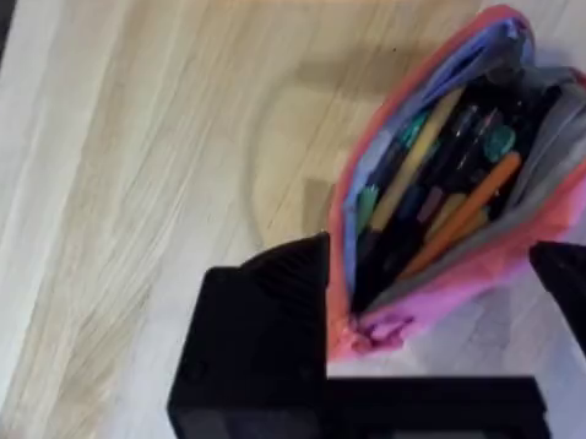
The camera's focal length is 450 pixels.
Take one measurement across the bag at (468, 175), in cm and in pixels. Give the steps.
Actual size: about 19.4 cm
Edges: (334, 359), (548, 67)
Apparent size = sqrt((548 - 334)^2 + (359 - 67)^2) = 362 px
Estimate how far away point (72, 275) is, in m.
0.36
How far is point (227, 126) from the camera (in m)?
0.32
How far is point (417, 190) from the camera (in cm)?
26.9
